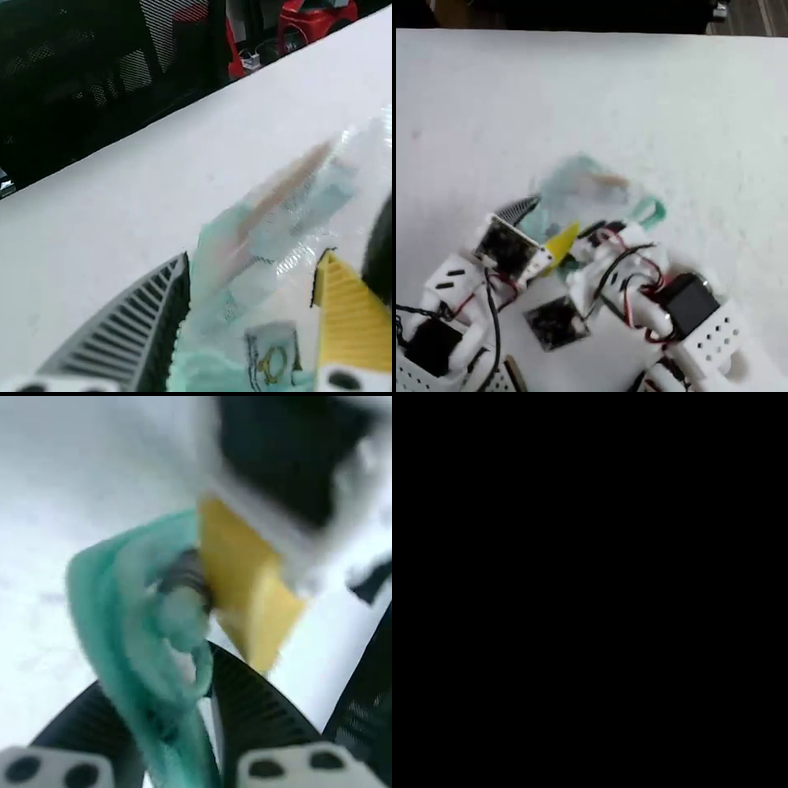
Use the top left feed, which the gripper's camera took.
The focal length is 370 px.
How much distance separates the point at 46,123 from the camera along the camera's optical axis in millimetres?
576

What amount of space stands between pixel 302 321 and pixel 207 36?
0.52 metres

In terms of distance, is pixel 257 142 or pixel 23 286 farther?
pixel 257 142

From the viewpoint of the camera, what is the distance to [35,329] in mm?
296

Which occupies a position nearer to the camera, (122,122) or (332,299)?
(332,299)

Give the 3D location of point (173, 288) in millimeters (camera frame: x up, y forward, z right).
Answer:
(-29, 115, -7)

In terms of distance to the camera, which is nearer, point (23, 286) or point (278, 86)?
point (23, 286)

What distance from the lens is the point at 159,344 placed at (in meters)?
0.10

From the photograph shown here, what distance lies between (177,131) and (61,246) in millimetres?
190

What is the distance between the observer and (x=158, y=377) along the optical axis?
9.3 cm

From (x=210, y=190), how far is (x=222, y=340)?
151 mm

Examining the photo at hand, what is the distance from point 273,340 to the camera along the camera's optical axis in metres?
0.24

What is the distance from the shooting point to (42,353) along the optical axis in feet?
0.92

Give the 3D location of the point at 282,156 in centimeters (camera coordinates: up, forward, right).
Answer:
(4.0, 36.6, 8.7)

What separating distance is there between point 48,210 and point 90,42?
256 millimetres

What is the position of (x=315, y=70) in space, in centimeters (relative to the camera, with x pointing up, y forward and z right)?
(16.5, 47.7, 15.5)

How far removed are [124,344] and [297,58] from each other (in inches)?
19.92

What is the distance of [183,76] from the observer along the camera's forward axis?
66.5cm

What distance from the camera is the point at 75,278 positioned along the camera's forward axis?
1.060 feet

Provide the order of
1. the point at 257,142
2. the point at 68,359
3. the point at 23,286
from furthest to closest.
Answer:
the point at 257,142
the point at 23,286
the point at 68,359

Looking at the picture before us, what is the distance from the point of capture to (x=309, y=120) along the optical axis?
399 mm

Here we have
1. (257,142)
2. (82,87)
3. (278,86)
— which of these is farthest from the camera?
(82,87)

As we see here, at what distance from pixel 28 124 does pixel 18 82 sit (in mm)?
75
